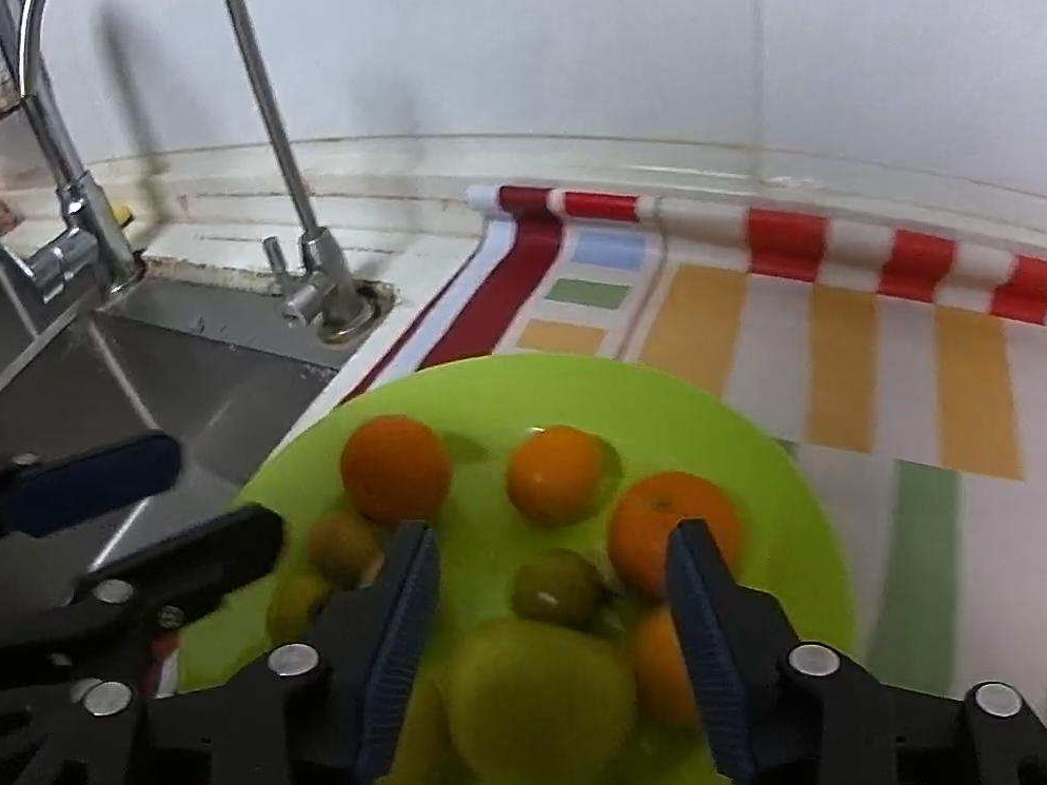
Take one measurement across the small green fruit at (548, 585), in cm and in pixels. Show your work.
Physical size ≈ 2.7 cm
Edges: (514, 578), (603, 597)
Apparent size = √((603 − 514)² + (597 − 578)²) = 91 px
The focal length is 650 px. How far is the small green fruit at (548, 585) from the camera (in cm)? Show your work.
Distance from the camera = focal length × physical size ÷ apparent size = 650 × 2.7 ÷ 91 = 19.3 cm
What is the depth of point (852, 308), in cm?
29.7
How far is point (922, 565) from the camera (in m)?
0.191
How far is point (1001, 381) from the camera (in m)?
0.246
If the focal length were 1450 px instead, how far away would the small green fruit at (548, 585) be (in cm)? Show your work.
Distance from the camera = focal length × physical size ÷ apparent size = 1450 × 2.7 ÷ 91 = 43.0 cm
